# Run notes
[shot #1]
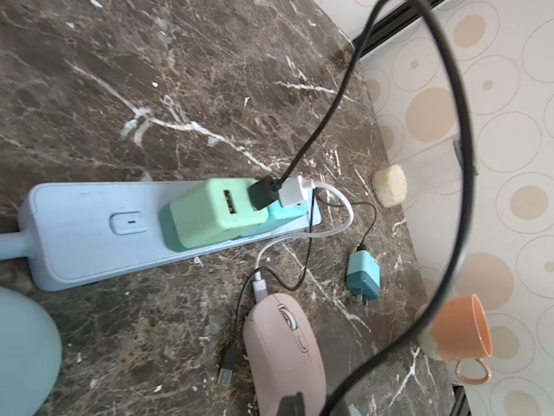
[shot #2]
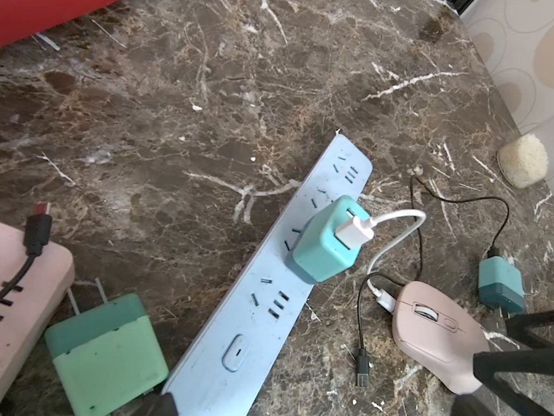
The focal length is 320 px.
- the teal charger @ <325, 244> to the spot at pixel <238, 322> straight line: 6.6 cm
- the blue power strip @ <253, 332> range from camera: 18.5 cm
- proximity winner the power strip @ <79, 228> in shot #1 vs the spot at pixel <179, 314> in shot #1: the power strip @ <79, 228> in shot #1
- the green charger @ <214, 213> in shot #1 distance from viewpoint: 16.2 cm
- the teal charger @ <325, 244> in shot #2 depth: 17.5 cm
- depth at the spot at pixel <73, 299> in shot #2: 17.1 cm
